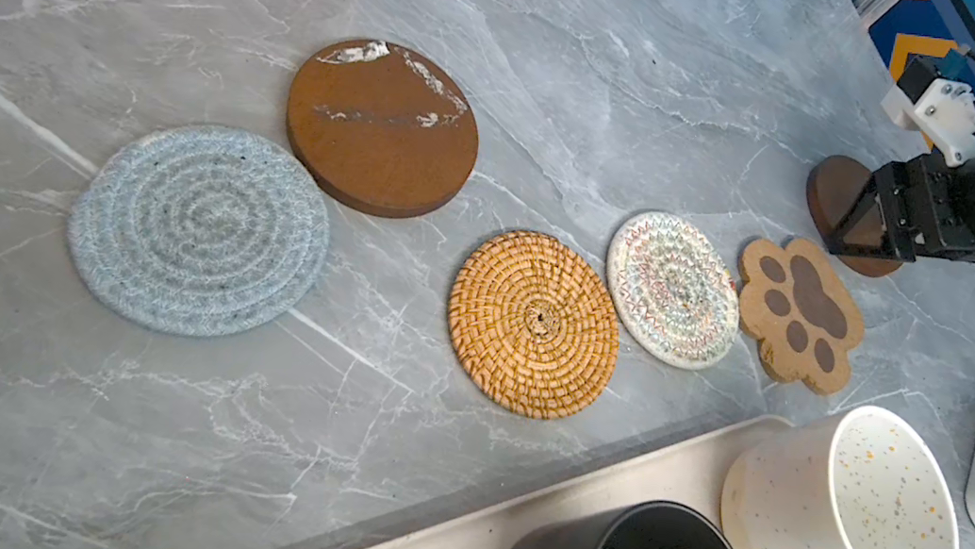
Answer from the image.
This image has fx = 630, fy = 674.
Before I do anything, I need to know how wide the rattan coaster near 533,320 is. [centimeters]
approx. 10.6cm
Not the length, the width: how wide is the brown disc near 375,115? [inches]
approx. 4.3in
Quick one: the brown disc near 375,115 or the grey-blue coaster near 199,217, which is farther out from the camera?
the brown disc
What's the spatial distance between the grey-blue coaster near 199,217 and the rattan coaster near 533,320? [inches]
approx. 7.0in
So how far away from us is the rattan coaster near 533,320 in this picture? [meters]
approx. 0.371m
